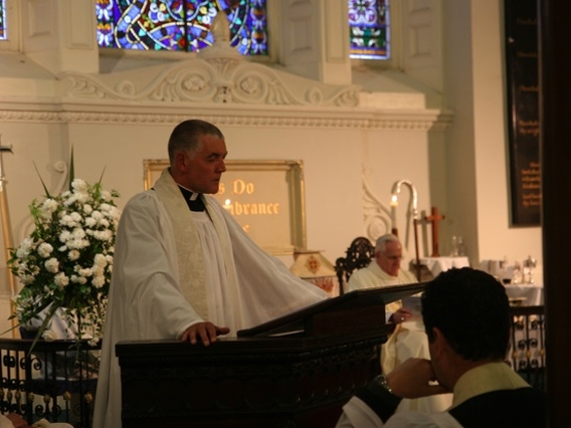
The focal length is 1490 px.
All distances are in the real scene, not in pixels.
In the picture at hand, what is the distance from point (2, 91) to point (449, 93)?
6336 mm

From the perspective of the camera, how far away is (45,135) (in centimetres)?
1540

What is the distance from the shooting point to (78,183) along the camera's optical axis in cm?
982

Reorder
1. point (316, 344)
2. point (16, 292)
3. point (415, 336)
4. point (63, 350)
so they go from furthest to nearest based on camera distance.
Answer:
point (16, 292), point (415, 336), point (63, 350), point (316, 344)

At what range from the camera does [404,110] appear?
1846 cm

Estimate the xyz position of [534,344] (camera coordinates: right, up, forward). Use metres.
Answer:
(1.99, -1.04, 11.91)

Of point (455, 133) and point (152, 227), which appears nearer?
point (152, 227)

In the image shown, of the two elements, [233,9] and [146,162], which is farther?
[233,9]

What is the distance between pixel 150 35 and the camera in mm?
17898

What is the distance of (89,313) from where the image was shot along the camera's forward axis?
9.69 meters

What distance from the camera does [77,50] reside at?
15.9m

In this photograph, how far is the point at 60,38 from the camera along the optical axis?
52.1 feet

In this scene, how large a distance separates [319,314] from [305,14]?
13538mm

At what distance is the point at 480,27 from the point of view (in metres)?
18.4

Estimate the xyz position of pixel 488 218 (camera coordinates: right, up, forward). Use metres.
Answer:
(2.50, -0.06, 18.43)

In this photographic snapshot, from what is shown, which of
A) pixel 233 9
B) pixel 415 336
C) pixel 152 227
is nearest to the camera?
pixel 152 227

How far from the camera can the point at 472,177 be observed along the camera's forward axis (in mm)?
18509

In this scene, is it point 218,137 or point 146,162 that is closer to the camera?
point 218,137

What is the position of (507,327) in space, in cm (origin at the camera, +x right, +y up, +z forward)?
(52, -27, 350)

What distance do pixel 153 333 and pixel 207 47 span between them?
36.9 feet

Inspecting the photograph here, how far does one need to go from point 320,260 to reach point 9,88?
374 centimetres

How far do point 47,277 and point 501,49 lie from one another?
10.4 m

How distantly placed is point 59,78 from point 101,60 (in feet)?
4.87
